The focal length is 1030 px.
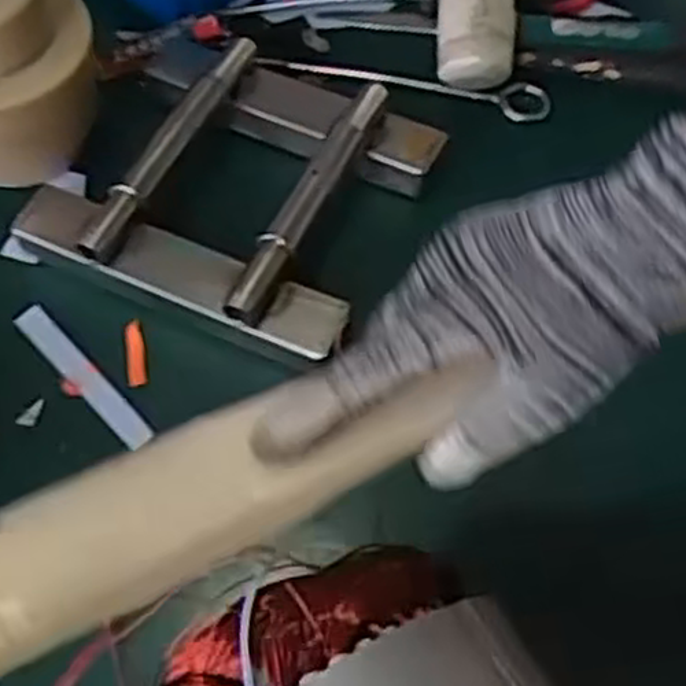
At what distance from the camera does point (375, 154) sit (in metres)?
0.602

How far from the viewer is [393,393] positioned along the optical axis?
34.3 cm

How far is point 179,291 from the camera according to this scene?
553mm

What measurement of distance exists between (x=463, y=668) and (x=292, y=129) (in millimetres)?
371

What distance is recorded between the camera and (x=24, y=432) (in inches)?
21.18

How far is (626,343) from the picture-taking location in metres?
0.348

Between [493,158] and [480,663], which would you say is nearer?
[480,663]

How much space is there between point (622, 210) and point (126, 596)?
0.206 metres

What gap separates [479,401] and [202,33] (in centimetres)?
40.4

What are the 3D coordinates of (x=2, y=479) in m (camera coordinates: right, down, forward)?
(-0.174, 0.069, 0.532)

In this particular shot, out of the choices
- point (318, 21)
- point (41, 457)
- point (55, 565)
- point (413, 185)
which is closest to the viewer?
point (55, 565)

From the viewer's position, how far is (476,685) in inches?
13.45

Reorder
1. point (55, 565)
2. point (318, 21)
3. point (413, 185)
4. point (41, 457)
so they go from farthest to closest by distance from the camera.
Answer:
point (318, 21) > point (413, 185) > point (41, 457) > point (55, 565)

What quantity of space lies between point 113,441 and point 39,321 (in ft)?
0.269

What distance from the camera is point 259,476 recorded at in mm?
337

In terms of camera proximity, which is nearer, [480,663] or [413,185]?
[480,663]

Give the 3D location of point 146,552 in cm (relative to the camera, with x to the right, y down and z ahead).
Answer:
(-6.2, 6.6, 33.2)

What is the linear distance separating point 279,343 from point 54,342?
0.123m

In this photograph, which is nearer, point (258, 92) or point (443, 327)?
point (443, 327)

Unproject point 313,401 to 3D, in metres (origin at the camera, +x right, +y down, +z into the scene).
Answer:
(-0.010, 0.019, 0.337)

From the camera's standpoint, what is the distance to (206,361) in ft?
1.836

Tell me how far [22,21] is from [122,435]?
0.223 metres

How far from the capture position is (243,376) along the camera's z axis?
0.554m
